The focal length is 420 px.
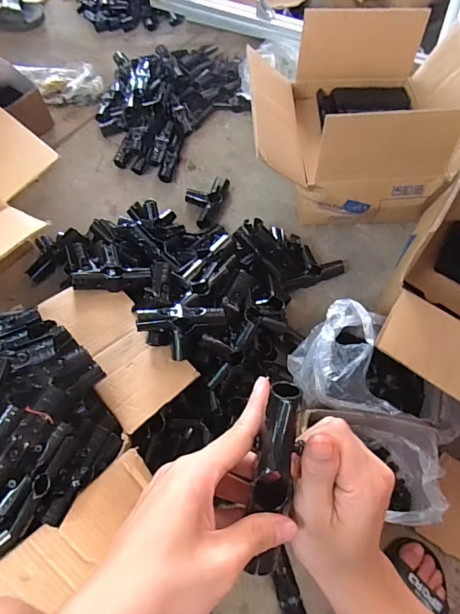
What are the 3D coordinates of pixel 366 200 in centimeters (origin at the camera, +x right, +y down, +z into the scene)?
(28.5, -22.3, 86.9)

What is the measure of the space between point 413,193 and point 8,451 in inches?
33.71

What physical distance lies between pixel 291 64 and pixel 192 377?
2.876ft

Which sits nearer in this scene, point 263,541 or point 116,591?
point 116,591

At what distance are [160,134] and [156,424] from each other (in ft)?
2.314

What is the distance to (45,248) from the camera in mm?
863

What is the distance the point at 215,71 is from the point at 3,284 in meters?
0.770

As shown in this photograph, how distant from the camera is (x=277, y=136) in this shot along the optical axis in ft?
2.677

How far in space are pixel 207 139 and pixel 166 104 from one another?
129mm

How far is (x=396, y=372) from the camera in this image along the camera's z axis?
2.542ft

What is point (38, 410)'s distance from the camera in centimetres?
51.9

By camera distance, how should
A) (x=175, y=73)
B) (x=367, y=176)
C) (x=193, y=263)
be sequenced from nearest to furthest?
1. (x=193, y=263)
2. (x=367, y=176)
3. (x=175, y=73)

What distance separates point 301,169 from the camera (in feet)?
2.754

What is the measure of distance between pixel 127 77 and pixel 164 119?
18.1 cm

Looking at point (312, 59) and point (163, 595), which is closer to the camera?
point (163, 595)

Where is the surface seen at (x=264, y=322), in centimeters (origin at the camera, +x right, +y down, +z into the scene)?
(5.7, 2.5, 68.4)

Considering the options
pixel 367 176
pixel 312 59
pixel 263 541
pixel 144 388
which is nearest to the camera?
pixel 263 541

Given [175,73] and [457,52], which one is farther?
[175,73]

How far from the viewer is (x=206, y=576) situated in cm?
22.1

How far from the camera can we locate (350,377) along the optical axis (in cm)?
66.0

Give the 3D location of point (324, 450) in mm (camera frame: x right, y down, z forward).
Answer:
(59, 89, 258)

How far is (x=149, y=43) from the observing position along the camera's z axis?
124.1 centimetres

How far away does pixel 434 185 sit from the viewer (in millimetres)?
863
